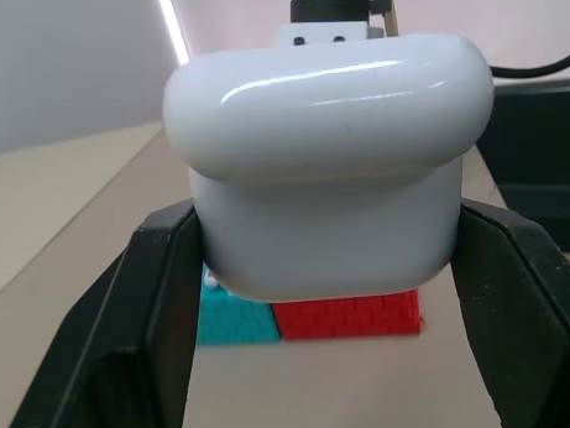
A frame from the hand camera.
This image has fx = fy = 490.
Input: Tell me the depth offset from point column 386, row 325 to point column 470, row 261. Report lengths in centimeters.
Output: -15.6 centimetres
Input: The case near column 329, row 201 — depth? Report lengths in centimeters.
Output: 8.6 centimetres
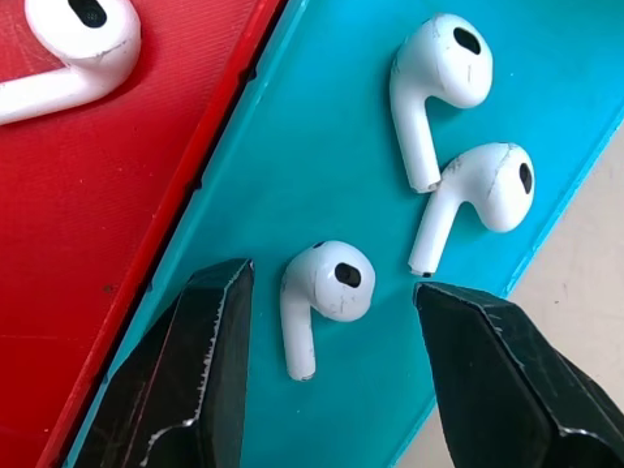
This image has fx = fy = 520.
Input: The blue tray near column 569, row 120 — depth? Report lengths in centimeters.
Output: 11.0 centimetres
